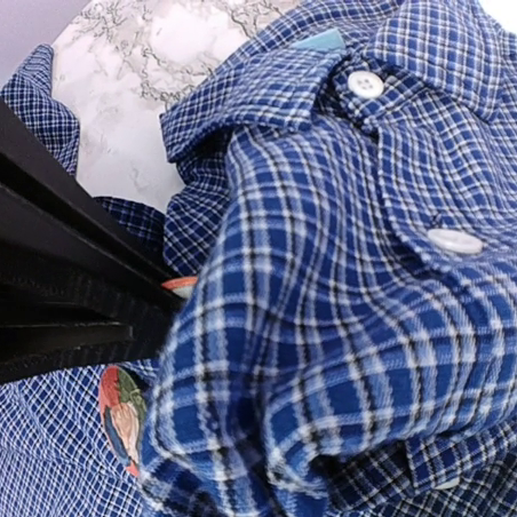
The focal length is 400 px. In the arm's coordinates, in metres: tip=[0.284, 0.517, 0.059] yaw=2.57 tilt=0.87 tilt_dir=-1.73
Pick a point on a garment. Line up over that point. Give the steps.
Garment: pixel (354, 366)
Where the gripper would land: (248, 472)
Error right in the picture ≈ 0.034 m
Error up in the picture ≈ 0.024 m
Picture right, in the arm's axes = (cos(yaw), sin(yaw)) = (cos(2.57), sin(2.57)) = (-0.841, 0.541)
Picture up, in the arm's axes = (-sin(yaw), cos(yaw)) = (-0.541, -0.841)
Move = error right × picture right + error up × picture up = 0.034 × (-0.841, 0.541) + 0.024 × (-0.541, -0.841) = (-0.042, -0.002) m
Goal = tip + move = (0.284, 0.517) + (-0.042, -0.002) = (0.242, 0.515) m
Length of the move = √((-0.042)² + (-0.002)²) = 0.042 m
Already lined up (within 0.02 m)? 0.042 ≥ 0.02, so no
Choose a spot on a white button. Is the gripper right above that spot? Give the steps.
White button: pixel (364, 82)
Where the gripper would land: (248, 472)
Error right in the picture ≈ 0.042 m
Error up in the picture ≈ 0.117 m
Picture right, in the arm's axes = (cos(yaw), sin(yaw)) = (cos(2.57), sin(2.57)) = (-0.841, 0.541)
Picture up, in the arm's axes = (-sin(yaw), cos(yaw)) = (-0.541, -0.841)
Move = error right × picture right + error up × picture up = 0.042 × (-0.841, 0.541) + 0.117 × (-0.541, -0.841) = (-0.099, -0.076) m
Goal = tip + move = (0.284, 0.517) + (-0.099, -0.076) = (0.185, 0.441) m
Length of the move = √((-0.099)² + (-0.076)²) = 0.125 m
Lined up (within 0.02 m)? 0.125 ≥ 0.02, so no
